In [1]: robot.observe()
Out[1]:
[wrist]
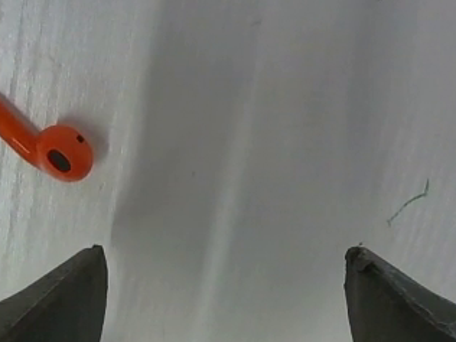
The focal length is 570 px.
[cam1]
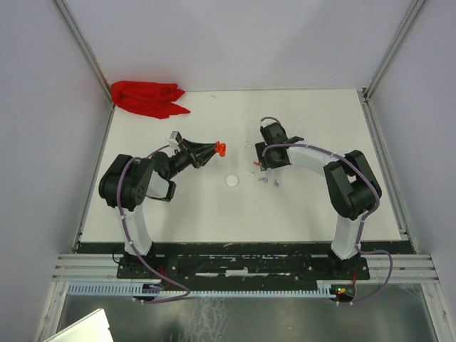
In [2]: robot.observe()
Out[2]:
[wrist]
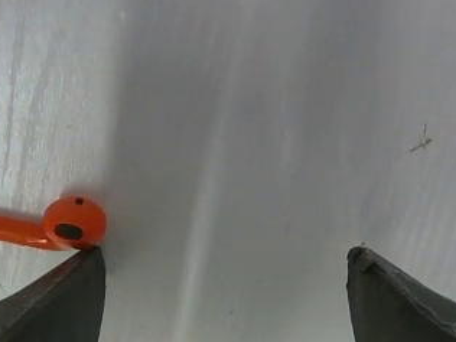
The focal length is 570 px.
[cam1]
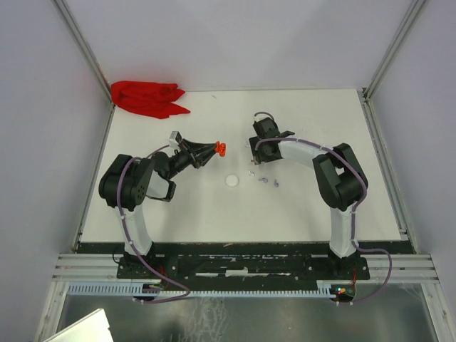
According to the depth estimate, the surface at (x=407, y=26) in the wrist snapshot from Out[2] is 14.2 cm from the camera.
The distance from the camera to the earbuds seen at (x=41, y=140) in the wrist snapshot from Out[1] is 14.2 cm.
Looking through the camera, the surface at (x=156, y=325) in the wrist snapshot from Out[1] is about 17.0 cm away.
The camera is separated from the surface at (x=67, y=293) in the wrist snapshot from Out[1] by 11.2 cm.
